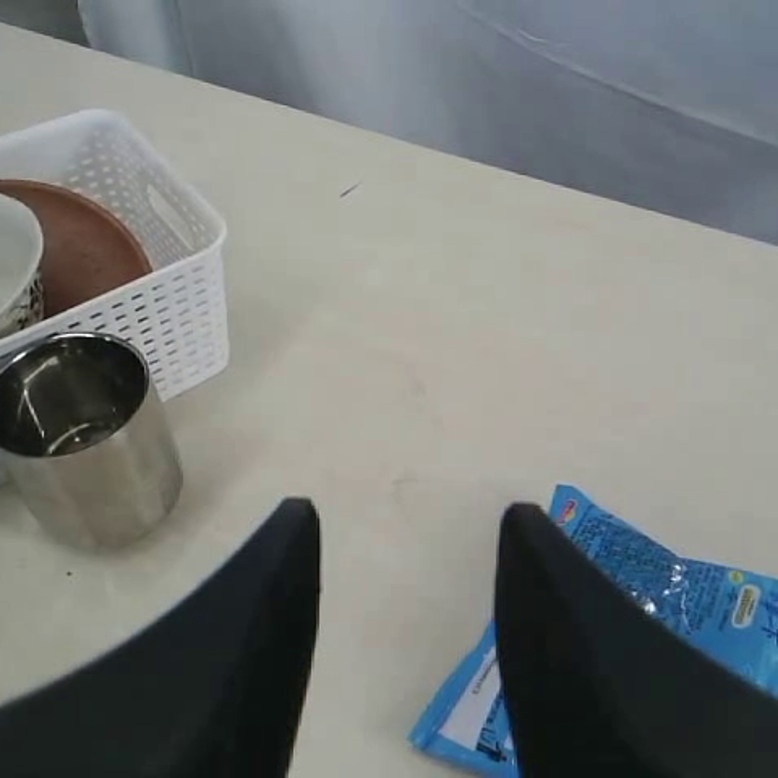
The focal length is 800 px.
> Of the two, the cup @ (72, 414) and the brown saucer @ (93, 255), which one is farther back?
The brown saucer.
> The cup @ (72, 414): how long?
About 9.5 cm.
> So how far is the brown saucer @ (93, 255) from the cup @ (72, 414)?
About 11.9 cm.
